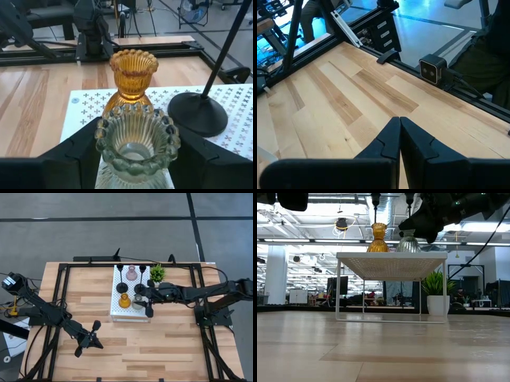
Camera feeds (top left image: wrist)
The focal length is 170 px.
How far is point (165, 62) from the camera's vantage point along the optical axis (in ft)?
1.900

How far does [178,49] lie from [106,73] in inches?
11.05

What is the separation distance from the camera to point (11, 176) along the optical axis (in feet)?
0.109

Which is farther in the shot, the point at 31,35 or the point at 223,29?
the point at 223,29

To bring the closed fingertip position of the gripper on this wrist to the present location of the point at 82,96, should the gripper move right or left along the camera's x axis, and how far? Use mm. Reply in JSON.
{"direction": "left", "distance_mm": 65}

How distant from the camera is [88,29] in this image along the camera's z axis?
49.4 cm

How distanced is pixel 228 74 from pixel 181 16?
3.325m

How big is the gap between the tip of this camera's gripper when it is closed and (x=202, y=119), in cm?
11.6

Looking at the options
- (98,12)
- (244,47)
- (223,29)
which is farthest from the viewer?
(223,29)

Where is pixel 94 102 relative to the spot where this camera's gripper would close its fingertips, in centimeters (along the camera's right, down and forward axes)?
(-4.6, -0.9, 11.8)

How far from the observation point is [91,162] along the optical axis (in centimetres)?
7.4

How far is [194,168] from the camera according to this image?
0.066m

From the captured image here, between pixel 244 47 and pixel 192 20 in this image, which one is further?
pixel 192 20

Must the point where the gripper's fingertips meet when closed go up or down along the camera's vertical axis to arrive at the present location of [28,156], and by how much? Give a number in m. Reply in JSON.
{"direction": "down", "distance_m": 0.098}

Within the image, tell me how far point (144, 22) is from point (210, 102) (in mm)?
3206

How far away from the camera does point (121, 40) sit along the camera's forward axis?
2.230ft

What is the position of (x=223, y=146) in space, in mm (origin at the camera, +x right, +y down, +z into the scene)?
(102, 55, 184)

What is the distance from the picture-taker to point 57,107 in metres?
0.409

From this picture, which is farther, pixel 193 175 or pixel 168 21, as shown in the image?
pixel 168 21

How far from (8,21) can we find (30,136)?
0.752ft

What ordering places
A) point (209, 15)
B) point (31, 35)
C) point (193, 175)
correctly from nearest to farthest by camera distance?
point (193, 175) → point (31, 35) → point (209, 15)

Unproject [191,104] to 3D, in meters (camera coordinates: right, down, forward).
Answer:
(0.076, 0.011, 0.204)

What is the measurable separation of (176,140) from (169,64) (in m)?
0.520

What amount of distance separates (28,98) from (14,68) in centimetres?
18.3

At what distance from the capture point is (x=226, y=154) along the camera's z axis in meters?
0.062

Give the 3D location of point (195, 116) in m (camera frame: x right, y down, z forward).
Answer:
(0.077, 0.025, 0.196)

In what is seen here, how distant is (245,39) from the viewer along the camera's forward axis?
8.695 ft
